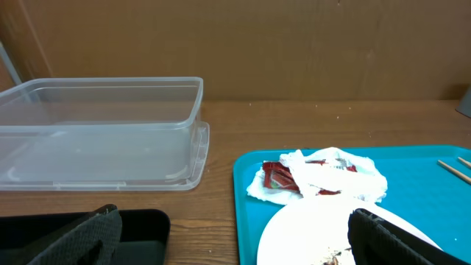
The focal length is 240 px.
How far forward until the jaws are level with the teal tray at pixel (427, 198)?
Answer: 7.1 in
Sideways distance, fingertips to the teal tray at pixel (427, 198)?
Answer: Right by 10.3 in
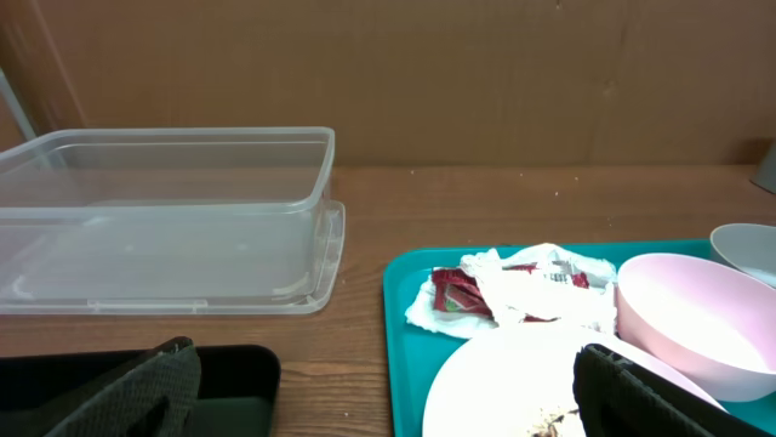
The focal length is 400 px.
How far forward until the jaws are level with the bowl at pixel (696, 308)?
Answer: 7.3 in
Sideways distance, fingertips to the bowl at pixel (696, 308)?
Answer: Right by 10.0 in
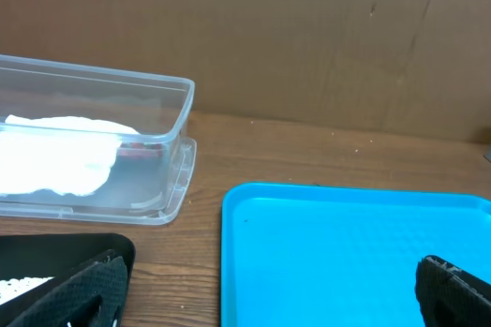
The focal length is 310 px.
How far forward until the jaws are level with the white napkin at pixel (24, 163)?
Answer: 7.4 in
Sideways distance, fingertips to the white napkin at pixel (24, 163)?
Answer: Left by 9.5 in
